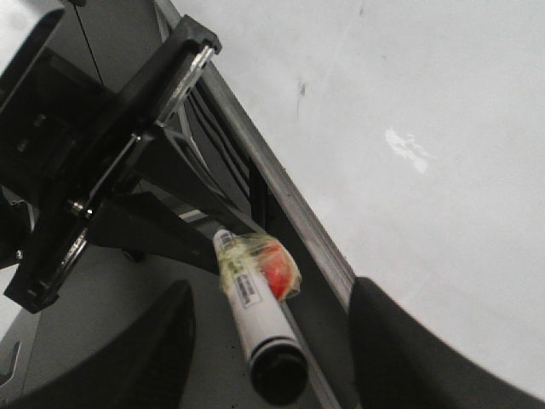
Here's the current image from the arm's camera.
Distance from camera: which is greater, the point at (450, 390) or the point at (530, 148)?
the point at (530, 148)

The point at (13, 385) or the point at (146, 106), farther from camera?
the point at (13, 385)

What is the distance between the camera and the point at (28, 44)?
about 5.6 inches

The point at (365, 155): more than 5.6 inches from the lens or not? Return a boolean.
true

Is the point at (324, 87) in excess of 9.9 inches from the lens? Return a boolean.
true

